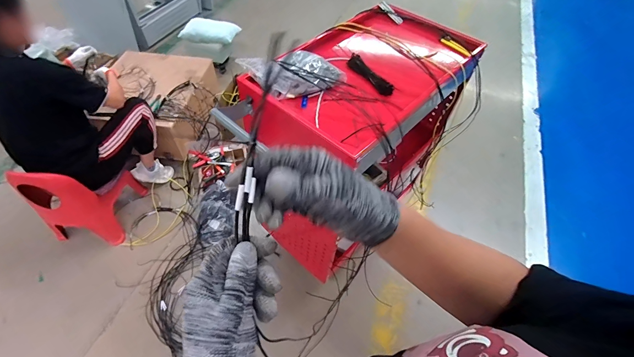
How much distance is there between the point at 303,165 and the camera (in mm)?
274

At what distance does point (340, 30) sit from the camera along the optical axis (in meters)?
1.02

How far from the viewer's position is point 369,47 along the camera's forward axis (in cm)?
97.1

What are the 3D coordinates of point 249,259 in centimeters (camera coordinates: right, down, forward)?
(-5.7, 6.8, 25.8)

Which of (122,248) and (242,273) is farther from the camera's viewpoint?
(122,248)

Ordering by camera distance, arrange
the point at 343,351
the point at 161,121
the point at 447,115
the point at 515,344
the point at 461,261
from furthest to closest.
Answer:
the point at 161,121 > the point at 343,351 > the point at 447,115 > the point at 461,261 > the point at 515,344

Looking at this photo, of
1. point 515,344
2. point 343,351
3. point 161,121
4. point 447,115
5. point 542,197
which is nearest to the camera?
point 515,344

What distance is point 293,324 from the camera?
4.035 feet

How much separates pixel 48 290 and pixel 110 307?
11.29 inches

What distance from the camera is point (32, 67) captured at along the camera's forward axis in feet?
3.56

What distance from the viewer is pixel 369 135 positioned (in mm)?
771

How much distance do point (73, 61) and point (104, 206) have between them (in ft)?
2.41

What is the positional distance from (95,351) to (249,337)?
140.6cm

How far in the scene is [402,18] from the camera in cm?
113.8

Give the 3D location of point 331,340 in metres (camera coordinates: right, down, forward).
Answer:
(0.062, 0.694, 1.318)

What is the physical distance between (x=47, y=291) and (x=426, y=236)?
1.65 meters

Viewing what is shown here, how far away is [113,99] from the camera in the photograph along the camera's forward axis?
1257mm

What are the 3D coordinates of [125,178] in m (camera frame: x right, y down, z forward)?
(-0.963, 0.000, 1.517)

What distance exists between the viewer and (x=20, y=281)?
1.27 meters

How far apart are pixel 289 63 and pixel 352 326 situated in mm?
1075

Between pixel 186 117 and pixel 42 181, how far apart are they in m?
0.69

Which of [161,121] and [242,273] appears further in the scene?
[161,121]

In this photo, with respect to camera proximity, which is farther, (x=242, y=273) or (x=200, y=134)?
(x=200, y=134)
